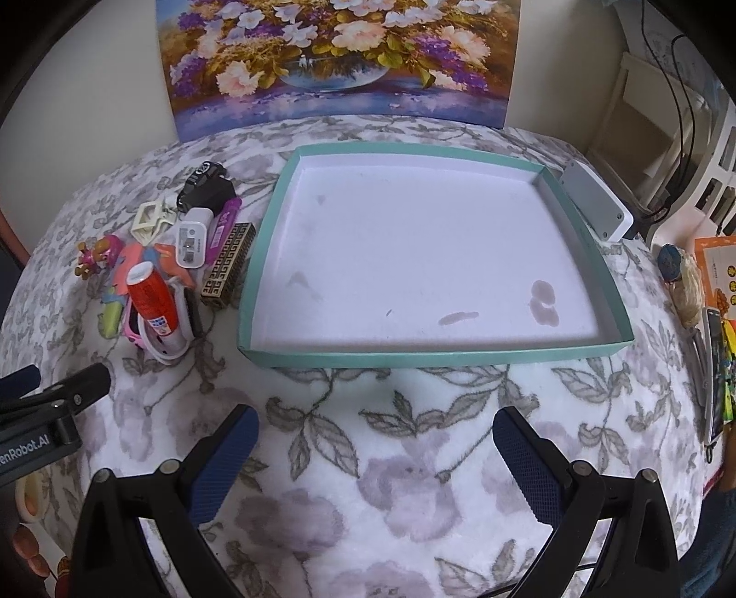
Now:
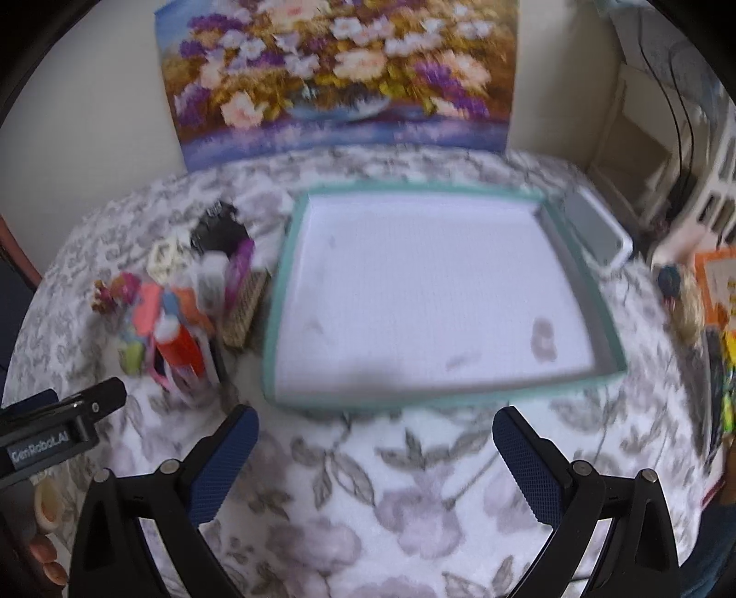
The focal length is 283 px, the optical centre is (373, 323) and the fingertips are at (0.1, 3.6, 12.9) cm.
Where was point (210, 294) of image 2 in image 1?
[191, 245]
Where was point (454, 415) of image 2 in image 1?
[449, 376]
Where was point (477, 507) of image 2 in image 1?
[474, 481]
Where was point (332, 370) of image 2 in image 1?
[315, 325]
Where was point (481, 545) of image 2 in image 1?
[480, 526]
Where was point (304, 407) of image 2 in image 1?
[283, 363]
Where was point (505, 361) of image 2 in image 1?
[504, 322]
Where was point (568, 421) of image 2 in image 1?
[572, 390]
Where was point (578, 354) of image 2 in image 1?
[580, 320]
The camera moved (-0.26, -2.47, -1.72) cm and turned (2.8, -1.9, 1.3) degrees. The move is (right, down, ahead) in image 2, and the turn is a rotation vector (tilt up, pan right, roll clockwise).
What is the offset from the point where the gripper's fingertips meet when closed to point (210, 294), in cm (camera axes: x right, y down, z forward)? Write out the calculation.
In image 1: (191, 245)
Lens distortion: too large to triangulate
Estimated depth ~ 21.8 cm
Right of the camera ~ -14.4 cm
Down from the camera ~ -2.6 cm
Offset = (right, down, depth) - fingertips = (-14.4, -2.6, 21.8) - (0.1, 3.6, 12.9) = (-14.5, -6.2, 8.9) cm
Would the fingertips close on that exact spot? no
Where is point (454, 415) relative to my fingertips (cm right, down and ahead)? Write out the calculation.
In image 1: (449, 376)
Lens distortion: too large to triangulate
Estimated depth ~ 19.2 cm
Right of the camera ~ 5.9 cm
Down from the camera ~ 6.7 cm
Offset = (right, down, depth) - fingertips = (5.9, 6.7, 19.2) - (0.1, 3.6, 12.9) = (5.8, 3.1, 6.3) cm
Would the fingertips close on that exact spot? no
